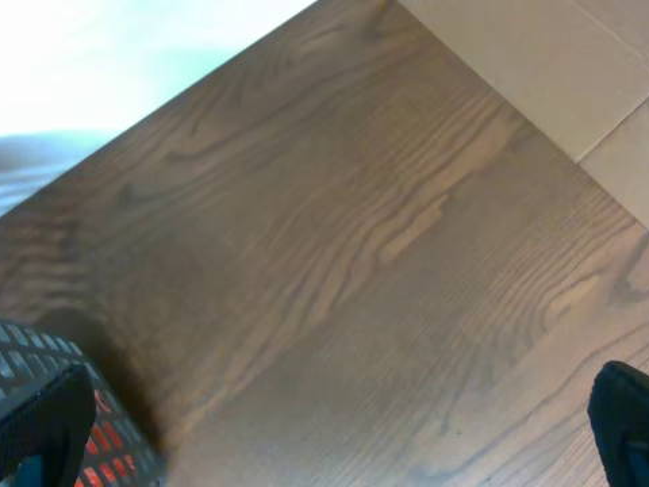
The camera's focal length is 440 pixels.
How far is point (648,311) from where the picture was taken?
=> 48.2 cm
From where this photo was taken, how far away is point (310,432)?
=> 47.3 cm
Looking at this photo, what's the depth of point (271,267)?
=> 52.4 cm
